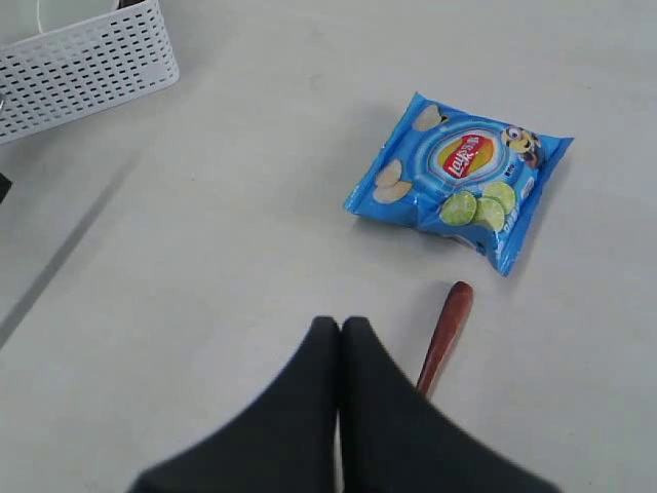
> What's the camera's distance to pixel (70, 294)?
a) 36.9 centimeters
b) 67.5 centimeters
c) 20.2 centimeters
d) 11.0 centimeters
a
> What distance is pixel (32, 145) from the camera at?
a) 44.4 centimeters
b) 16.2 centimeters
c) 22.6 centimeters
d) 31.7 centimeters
a
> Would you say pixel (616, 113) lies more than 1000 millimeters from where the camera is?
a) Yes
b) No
b
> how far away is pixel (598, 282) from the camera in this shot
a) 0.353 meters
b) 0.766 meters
a
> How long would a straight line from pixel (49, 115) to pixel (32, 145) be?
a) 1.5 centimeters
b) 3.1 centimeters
b
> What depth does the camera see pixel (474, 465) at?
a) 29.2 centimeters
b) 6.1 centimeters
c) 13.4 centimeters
b
